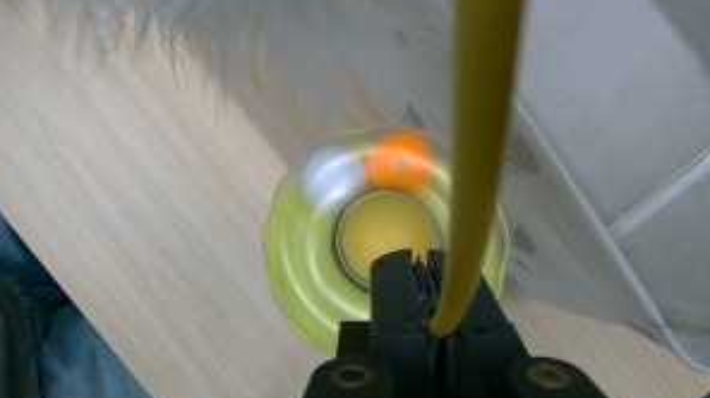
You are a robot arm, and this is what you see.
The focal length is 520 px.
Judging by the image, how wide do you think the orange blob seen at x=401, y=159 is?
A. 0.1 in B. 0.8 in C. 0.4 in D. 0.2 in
B
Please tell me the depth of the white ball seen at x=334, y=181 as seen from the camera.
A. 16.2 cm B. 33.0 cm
A
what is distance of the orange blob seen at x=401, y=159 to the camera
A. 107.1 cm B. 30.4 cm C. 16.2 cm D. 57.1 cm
C
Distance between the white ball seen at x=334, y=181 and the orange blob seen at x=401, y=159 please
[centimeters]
2.2 cm
